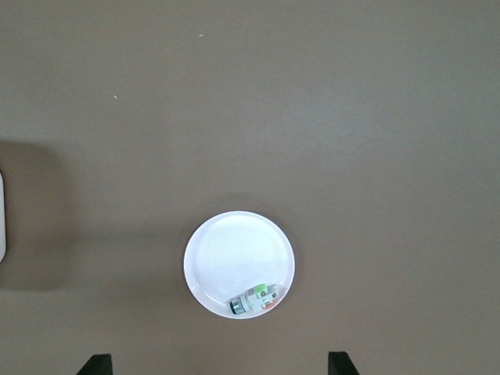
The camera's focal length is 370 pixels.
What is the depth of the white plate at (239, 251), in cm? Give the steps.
Real size ≈ 18.4 cm
Edges: (184, 265), (294, 265)
Apparent size = 294 - 184 = 110 px
Depth = focal length · real size / apparent size = 370 · 18.4 / 110 = 61.9 cm
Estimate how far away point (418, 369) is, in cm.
64.8
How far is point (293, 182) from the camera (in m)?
0.604
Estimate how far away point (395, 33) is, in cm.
56.4
